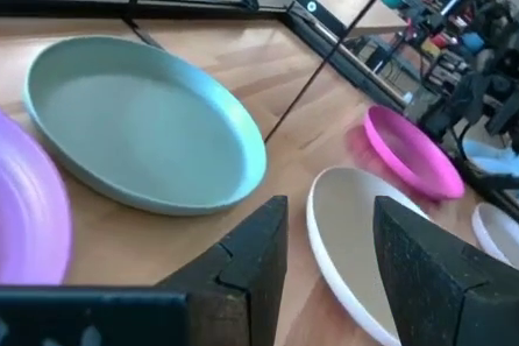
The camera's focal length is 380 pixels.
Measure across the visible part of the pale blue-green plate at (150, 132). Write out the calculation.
Real size ~ 17.4 cm
Opposite edges: (30, 71), (258, 185)
Size in the image = sqrt((258 - 30)**2 + (185 - 71)**2) = 255 px
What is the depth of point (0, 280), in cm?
15.9
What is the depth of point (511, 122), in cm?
52.6
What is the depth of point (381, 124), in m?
0.65
